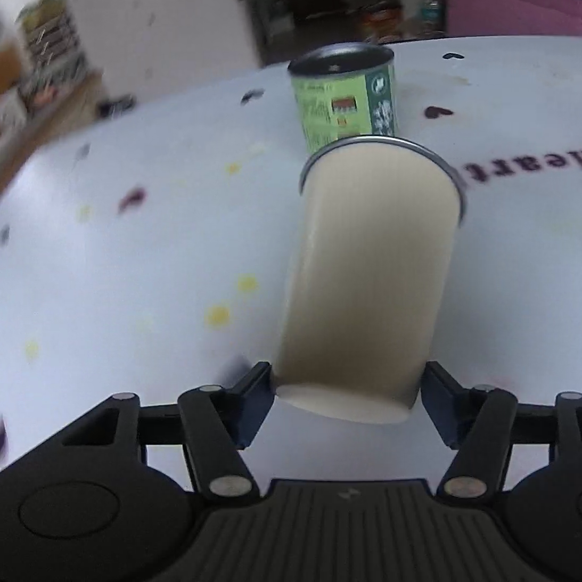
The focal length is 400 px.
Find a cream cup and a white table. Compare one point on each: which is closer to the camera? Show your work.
Cream cup: pixel (370, 273), depth ≈ 12.8 cm
White table: pixel (82, 262), depth ≈ 25.8 cm
Compare the depths: 12.8 < 25.8
Answer: cream cup
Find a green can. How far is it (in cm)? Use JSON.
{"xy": [343, 97], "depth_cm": 21.6}
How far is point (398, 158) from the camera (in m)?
0.138
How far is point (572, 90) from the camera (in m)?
0.329
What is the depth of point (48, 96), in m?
1.656
